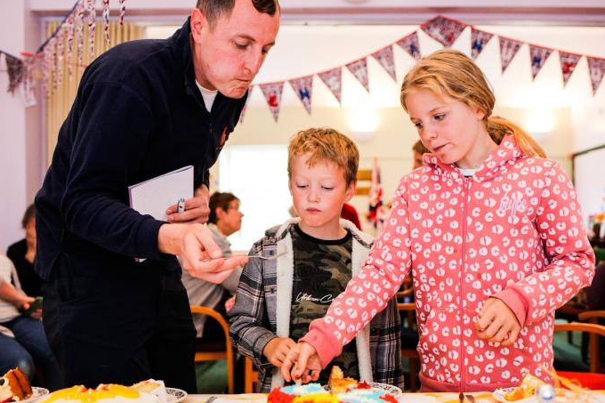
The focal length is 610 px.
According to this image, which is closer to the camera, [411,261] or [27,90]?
[411,261]

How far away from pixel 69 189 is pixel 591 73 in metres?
4.60

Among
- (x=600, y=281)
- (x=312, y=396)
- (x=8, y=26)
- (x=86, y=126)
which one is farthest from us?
(x=8, y=26)

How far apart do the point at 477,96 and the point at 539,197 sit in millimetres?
303

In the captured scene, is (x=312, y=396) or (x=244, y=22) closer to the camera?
(x=312, y=396)

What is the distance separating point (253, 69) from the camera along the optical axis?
4.72ft

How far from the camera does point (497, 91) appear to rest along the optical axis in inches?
360

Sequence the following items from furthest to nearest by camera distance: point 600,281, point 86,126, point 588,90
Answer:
point 588,90 > point 600,281 > point 86,126

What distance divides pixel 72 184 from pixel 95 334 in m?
0.34

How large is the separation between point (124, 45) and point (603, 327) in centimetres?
238

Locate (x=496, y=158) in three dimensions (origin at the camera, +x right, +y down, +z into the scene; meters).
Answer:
(0.51, -0.11, 1.61)

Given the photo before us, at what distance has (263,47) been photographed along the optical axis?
1.45 meters

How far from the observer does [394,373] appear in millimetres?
1829

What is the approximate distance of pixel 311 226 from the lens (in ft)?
6.25

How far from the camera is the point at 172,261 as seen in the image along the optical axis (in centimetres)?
155

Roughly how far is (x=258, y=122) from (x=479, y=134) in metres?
7.95

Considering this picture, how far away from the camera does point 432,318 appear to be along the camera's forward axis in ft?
5.27

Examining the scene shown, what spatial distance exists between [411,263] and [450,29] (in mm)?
3707

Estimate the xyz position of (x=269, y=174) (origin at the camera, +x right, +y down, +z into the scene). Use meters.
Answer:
(-0.52, -0.42, 9.53)

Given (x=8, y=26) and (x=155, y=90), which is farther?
(x=8, y=26)

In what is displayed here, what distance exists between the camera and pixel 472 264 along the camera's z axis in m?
1.57

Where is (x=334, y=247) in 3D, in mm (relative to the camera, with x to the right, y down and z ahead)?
(100, 146, 1924)

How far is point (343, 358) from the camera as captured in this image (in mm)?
1781
